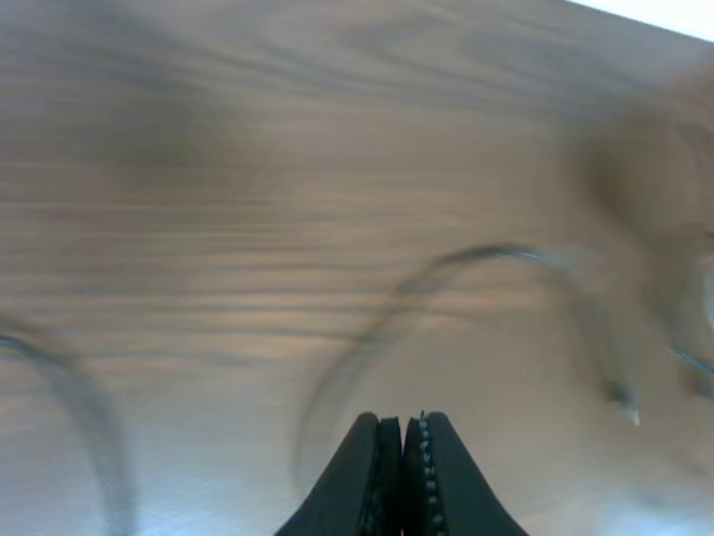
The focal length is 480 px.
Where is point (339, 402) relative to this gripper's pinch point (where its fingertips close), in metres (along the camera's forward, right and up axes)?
(0.237, -0.019, -0.058)

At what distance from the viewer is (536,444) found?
391 mm

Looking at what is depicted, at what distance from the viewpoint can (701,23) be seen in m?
0.643

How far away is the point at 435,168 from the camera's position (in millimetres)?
411

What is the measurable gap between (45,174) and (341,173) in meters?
0.185

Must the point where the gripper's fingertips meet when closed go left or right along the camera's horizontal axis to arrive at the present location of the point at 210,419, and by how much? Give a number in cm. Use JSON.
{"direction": "left", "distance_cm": 9.5}

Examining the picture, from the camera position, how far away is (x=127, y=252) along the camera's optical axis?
301 millimetres

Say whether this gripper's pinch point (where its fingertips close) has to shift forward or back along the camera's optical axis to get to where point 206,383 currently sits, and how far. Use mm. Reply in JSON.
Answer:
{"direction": "forward", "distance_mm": 207}

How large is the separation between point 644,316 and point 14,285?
0.534 meters

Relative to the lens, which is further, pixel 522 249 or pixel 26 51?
pixel 522 249

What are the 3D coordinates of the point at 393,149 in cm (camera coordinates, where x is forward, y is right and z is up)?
(39.7, 3.1, 9.7)

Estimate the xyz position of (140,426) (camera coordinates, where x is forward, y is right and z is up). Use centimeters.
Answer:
(28.3, -12.1, -8.9)

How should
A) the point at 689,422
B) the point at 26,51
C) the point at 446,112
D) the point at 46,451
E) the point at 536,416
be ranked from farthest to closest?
the point at 689,422 → the point at 446,112 → the point at 536,416 → the point at 26,51 → the point at 46,451

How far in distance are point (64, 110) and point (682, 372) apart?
597 millimetres

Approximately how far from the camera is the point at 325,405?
12.90 inches

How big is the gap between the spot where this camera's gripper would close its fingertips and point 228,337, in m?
0.236

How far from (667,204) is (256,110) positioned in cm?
48.7

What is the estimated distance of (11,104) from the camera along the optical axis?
29.4 cm

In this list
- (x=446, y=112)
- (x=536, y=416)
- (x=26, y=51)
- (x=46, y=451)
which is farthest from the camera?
(x=446, y=112)

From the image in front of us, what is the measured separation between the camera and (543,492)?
15.10 inches

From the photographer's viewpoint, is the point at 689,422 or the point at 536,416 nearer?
the point at 536,416

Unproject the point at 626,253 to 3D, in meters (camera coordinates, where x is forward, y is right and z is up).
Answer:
(0.495, 0.291, 0.015)

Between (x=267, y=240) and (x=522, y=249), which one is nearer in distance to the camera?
(x=267, y=240)

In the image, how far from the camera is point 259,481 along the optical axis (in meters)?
0.301

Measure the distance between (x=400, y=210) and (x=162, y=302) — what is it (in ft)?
0.611

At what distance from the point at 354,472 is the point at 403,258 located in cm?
31.3

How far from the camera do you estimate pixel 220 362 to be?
1.009ft
